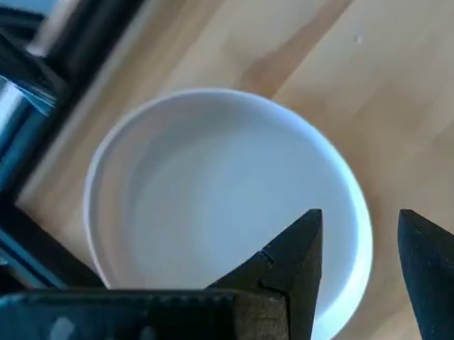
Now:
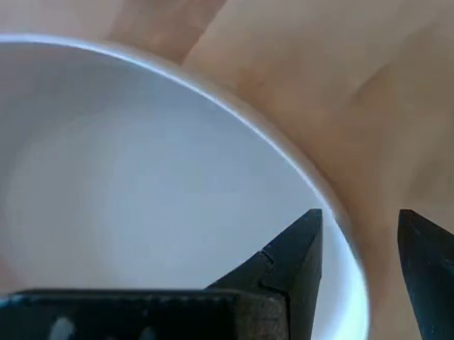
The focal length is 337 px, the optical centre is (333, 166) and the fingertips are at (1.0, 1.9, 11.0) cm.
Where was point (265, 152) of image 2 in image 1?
[322, 165]
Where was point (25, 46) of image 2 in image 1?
[192, 97]
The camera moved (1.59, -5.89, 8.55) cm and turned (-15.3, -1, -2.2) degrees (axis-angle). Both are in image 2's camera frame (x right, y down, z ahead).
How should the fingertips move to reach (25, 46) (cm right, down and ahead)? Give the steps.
Same point in image 1: (192, 97)
Lens distortion: small
Corrected for the turn = (192, 97) rotated by (15.3, 1, 2.2) degrees = (190, -10)
Shift in x = 190 - 25 = 165 px
Pixels from centre = 190 - 333 = -143 px
Depth = (focal length * move right - pixels from centre * move ahead) / shift = (337 * 1.59 - (-143) * 8.55) / 165 = (535.83 - (-1222.65)) / 165 = 1758.48 / 165 = 10.7 cm
Right of the camera: about -9.9 cm
Down from the camera: about -3.9 cm
From the fingertips = (right, down, depth) - fingertips = (-9.9, -3.9, 10.7) - (1.0, 1.9, 11.0) = (-10.9, -5.8, -0.3) cm
Would closing now pinch that exact spot? no
